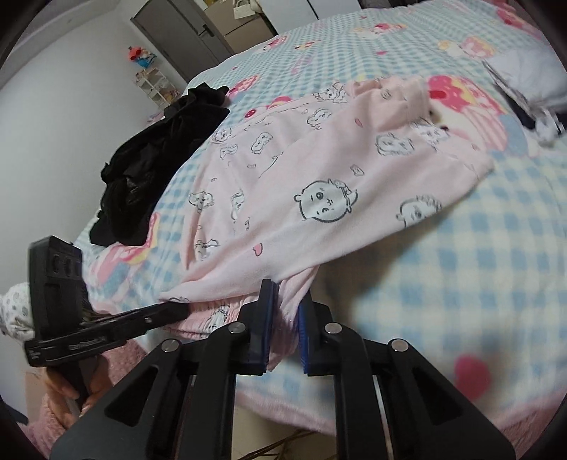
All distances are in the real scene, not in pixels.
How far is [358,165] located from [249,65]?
2.981 ft

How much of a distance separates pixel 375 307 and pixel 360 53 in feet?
1.767

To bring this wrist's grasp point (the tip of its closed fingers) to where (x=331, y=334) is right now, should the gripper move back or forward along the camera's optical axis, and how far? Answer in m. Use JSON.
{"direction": "back", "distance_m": 0.053}

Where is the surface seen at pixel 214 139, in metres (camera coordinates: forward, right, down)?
(0.391, -0.132, -0.179)

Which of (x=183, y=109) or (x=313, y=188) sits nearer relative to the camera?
(x=313, y=188)

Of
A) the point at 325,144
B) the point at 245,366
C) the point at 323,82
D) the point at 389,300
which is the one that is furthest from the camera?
the point at 323,82

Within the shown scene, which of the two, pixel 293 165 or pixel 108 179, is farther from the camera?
pixel 108 179

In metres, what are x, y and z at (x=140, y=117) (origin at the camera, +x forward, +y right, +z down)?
(1.869, -1.607, -1.294)

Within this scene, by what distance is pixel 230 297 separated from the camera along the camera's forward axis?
0.490 ft

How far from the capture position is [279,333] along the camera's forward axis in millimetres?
110

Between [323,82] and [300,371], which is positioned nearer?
[300,371]

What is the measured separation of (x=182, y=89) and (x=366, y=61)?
291.1cm

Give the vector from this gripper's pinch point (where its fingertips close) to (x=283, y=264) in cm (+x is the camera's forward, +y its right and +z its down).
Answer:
(0.1, 0.0, -1.6)

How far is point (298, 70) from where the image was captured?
1.483 ft

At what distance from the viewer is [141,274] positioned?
0.891ft

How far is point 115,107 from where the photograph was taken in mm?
1583

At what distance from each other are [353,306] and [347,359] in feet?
0.261

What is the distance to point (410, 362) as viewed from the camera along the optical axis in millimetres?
56

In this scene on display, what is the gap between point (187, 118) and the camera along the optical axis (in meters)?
0.418

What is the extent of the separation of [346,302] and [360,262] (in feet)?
0.102

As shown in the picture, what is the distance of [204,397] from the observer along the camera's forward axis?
4.5 cm

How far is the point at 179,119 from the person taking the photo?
16.24 inches

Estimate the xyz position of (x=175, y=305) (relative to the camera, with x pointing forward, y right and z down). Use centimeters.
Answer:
(16.3, -9.0, 6.4)

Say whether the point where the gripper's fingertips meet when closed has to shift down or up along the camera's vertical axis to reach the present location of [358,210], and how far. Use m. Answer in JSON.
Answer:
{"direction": "up", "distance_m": 0.049}

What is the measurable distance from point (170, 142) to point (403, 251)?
0.478 meters

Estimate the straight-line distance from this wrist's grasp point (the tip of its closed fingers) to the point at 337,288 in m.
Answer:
0.044

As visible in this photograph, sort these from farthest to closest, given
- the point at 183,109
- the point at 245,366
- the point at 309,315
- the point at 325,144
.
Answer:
1. the point at 183,109
2. the point at 325,144
3. the point at 309,315
4. the point at 245,366
